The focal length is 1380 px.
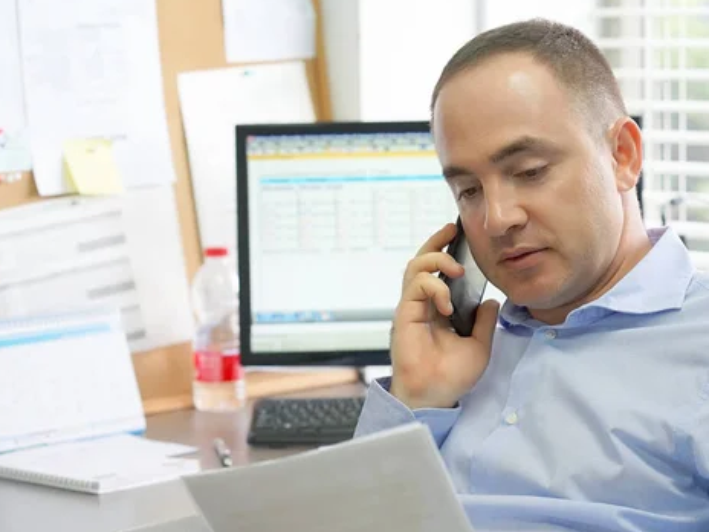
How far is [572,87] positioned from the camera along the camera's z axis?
5.12 ft

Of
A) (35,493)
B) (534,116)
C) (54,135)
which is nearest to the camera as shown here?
(534,116)

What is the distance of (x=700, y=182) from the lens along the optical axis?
2595 millimetres

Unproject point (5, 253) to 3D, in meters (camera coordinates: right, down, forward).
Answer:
(-0.57, -0.02, 2.28)

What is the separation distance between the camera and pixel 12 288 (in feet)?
7.50

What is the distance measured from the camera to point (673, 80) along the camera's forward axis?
268 centimetres

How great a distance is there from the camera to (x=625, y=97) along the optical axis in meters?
2.74

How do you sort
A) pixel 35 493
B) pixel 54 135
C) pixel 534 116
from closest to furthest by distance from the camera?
pixel 534 116, pixel 35 493, pixel 54 135

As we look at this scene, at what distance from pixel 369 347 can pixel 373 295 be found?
0.09 m

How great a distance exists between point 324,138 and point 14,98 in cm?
52

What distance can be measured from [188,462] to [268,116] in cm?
83

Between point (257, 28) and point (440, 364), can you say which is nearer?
point (440, 364)

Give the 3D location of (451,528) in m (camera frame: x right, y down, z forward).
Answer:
(0.09, 0.25, 1.31)

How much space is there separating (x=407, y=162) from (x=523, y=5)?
0.57 meters

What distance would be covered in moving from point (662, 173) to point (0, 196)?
123 centimetres

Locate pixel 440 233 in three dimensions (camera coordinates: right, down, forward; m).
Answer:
(0.12, -0.04, 1.86)

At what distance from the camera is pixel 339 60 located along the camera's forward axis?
2666mm

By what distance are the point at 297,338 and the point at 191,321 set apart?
0.25m

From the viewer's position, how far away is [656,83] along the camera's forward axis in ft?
8.88

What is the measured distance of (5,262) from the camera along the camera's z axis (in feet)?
7.47

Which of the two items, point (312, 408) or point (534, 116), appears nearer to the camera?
point (534, 116)

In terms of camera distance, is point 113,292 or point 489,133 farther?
point 113,292

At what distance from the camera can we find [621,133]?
5.24 feet
